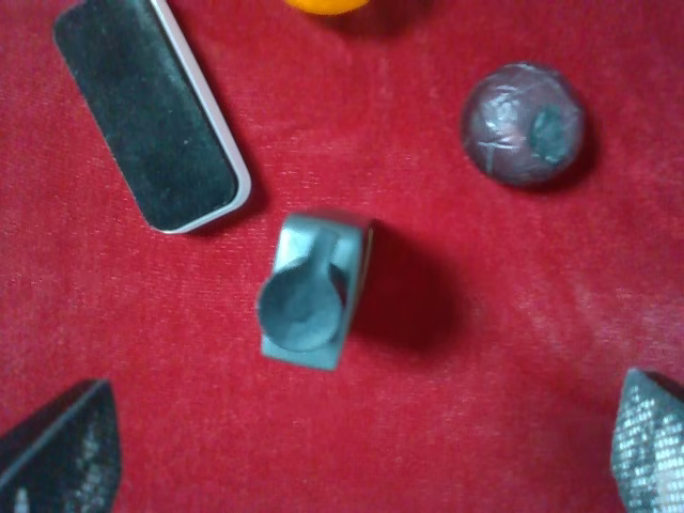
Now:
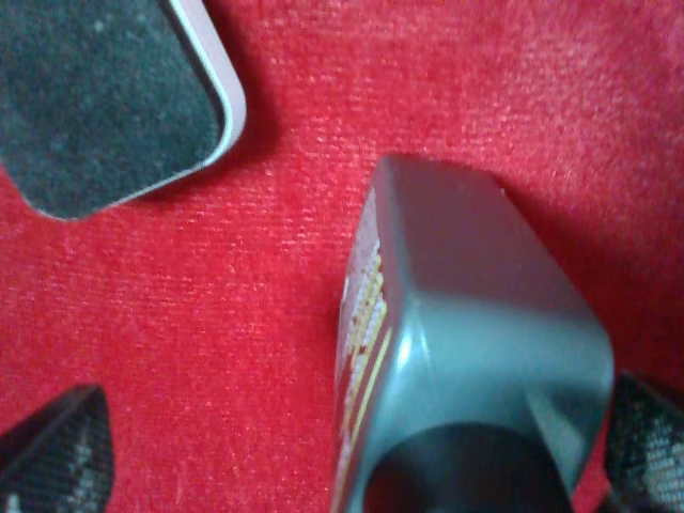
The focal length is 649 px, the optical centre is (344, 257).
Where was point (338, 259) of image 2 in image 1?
hidden
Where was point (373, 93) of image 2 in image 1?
[313, 179]
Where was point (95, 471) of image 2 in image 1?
on the gripper
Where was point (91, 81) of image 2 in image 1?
[181, 166]
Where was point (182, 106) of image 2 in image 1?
[219, 176]
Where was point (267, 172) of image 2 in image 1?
[262, 220]
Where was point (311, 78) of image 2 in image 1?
[283, 172]
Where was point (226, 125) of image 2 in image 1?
[239, 186]
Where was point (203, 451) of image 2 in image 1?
[222, 393]
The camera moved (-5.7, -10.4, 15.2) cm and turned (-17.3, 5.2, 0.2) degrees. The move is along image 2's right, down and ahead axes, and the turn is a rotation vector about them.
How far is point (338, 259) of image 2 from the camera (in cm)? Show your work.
Match in image 1: hidden, so can't triangulate
Depth ≈ 19.9 cm
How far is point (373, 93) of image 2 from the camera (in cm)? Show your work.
Match in image 1: (313, 179)
Lens distortion: small
Corrected for the turn = (313, 179) rotated by (17.3, -5.2, -0.2) degrees = (247, -36)
Parallax in y = -36 - 93 = -129 px
Pixels from centre = -36 - 257 = -293 px
Depth = (focal length · move down - pixels from centre · move ahead) / parallax = (649 · (-10.4) - (-293) · 15.2) / (-129) = (-6749.6 - (-4453.6)) / (-129) = -2296 / (-129) = 17.8 cm
